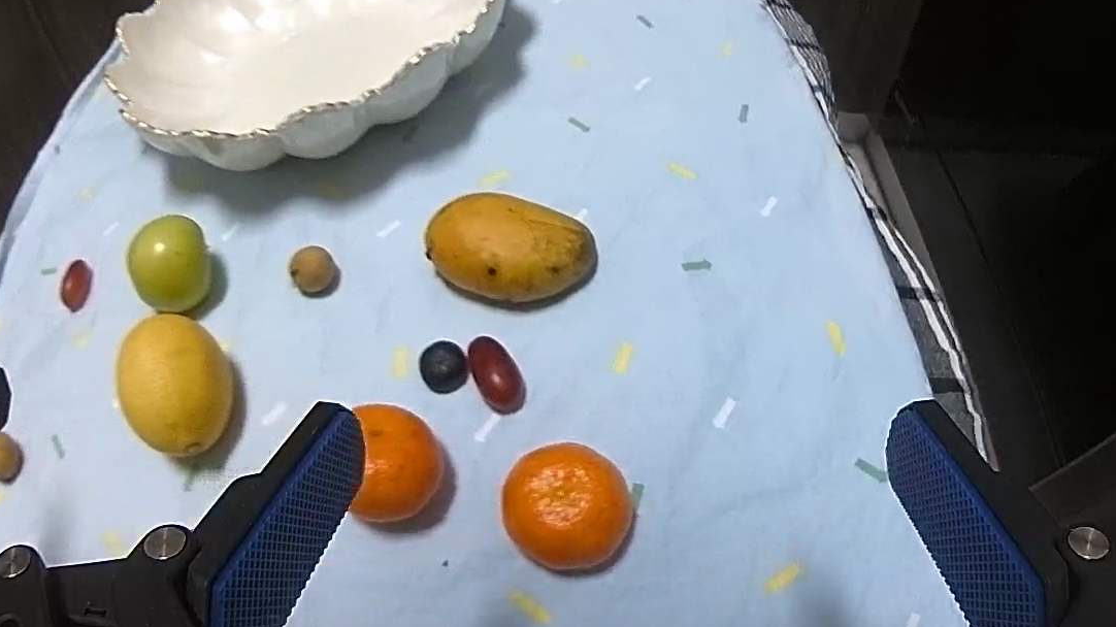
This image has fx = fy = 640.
Answer farther or closer: relative to the camera, which way must the blueberry move to reach the white scalloped bowl at [310, 41]? Answer: farther
In this photo, with respect to the lemon, does the mango appear left or right? Answer: right
Keeping the checked towel at [914, 273] where it is, which way must the light blue cloth at [699, 170] be moved to reach it, right or left? Answer: right
